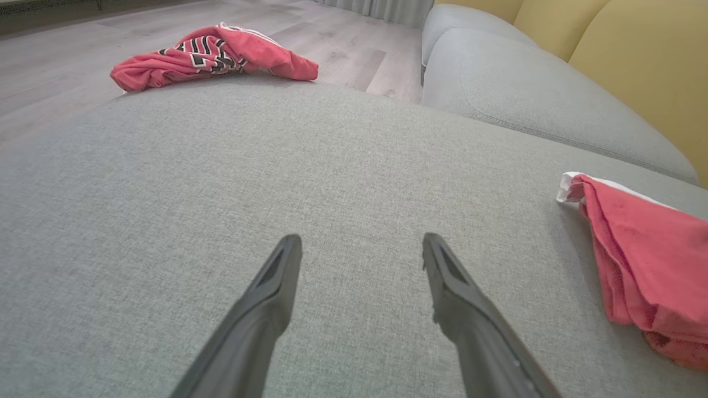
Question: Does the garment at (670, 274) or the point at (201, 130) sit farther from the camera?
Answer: the point at (201, 130)

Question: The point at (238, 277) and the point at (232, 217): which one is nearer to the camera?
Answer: the point at (238, 277)

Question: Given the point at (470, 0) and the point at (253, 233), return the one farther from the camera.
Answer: the point at (470, 0)

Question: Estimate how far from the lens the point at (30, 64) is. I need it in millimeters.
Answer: 1149 millimeters

